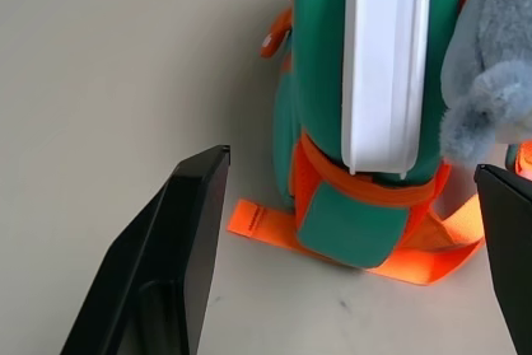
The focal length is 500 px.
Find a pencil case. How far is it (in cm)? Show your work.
Position in the image: (385, 57)
Edges: (344, 58), (424, 62)
Span in pixels = sqrt((424 - 344)^2 + (62 - 58)^2) = 80 px
Actual span: about 2.9 cm
Depth = focal length * actual span / span in pixels = 500 * 2.9 / 80 = 18.1 cm
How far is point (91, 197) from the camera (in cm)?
34.2
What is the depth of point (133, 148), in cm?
36.8
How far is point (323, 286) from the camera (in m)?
0.325
